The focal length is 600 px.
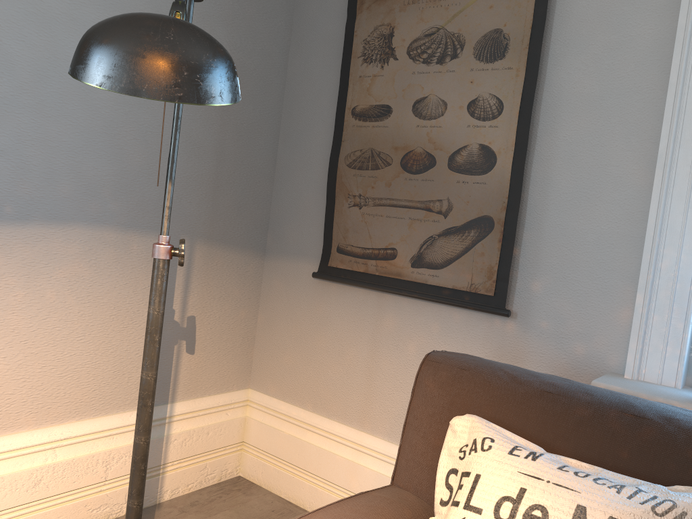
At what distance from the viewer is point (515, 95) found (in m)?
1.82

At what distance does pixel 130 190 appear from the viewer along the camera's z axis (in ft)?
6.47

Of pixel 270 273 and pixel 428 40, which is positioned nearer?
pixel 428 40

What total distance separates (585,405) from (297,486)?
1.45m

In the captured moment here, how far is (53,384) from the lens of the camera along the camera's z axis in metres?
1.85

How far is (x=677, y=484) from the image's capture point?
3.35 feet

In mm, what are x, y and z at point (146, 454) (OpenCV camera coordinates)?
(-398, 396, 1194)

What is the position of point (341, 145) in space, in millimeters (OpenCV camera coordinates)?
(-16, -409, 2227)

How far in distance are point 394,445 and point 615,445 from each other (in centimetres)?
108

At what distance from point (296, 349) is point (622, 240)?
1.27 meters

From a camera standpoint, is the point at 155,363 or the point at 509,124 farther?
the point at 509,124

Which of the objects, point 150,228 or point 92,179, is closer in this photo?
point 92,179

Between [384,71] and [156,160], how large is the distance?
0.85 meters

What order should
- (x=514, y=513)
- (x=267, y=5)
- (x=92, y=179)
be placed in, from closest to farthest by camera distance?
1. (x=514, y=513)
2. (x=92, y=179)
3. (x=267, y=5)

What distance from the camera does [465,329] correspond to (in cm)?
194

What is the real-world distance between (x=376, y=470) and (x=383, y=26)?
1563mm

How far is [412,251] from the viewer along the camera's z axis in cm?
204

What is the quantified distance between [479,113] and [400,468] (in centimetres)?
112

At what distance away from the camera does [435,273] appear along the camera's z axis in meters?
1.98

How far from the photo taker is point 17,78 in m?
1.66

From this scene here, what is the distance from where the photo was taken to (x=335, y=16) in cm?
232

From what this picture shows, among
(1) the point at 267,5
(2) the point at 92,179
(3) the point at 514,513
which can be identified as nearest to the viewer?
(3) the point at 514,513

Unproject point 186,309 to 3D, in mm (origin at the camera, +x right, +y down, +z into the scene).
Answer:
(-591, 198, 2217)
